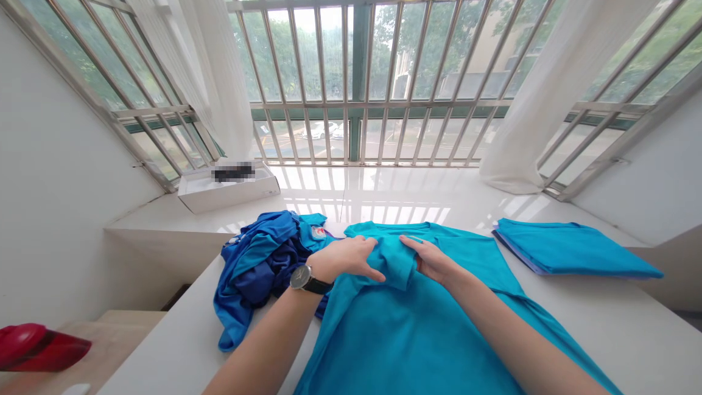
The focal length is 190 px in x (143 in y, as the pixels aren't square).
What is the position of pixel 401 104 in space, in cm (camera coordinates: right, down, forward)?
(23.8, -59.0, 89.6)

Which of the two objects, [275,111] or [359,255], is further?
[275,111]

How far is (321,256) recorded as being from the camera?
0.284 meters

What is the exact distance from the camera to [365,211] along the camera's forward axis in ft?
4.899

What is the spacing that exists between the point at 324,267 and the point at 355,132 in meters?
0.977

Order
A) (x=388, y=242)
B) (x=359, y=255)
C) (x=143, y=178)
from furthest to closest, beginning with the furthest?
(x=143, y=178)
(x=388, y=242)
(x=359, y=255)

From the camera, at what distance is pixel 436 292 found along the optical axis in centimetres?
37.2

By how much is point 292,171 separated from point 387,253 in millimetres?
1013

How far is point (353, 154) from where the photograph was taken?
1.110 meters

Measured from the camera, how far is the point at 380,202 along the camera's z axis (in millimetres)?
1411

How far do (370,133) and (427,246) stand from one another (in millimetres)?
876

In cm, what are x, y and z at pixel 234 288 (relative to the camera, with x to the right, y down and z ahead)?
(-20.6, 21.2, 32.9)

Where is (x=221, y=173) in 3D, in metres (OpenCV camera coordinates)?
(-0.638, -0.154, 0.895)

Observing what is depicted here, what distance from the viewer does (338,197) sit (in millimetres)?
1406

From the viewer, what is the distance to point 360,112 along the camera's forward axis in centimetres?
96.7

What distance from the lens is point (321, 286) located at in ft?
0.862

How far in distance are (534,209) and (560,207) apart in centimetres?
8.4

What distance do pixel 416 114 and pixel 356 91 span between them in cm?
32.8

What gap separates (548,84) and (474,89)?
0.236 meters

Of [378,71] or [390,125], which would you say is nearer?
[378,71]

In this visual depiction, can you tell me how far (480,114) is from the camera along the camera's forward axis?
0.913 metres

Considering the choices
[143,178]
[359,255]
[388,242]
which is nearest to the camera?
[359,255]

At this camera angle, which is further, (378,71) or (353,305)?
(378,71)
